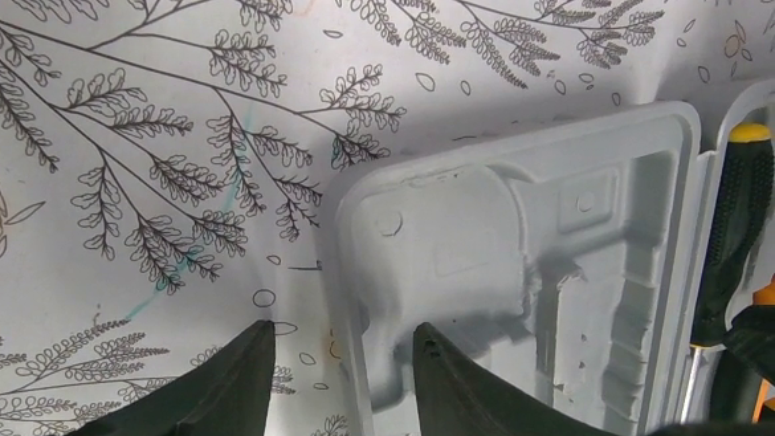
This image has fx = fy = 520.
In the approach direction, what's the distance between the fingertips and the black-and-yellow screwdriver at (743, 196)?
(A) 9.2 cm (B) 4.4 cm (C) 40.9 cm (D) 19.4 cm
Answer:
(B) 4.4 cm
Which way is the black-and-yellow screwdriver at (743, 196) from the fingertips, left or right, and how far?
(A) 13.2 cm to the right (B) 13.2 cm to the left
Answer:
(A) 13.2 cm to the right
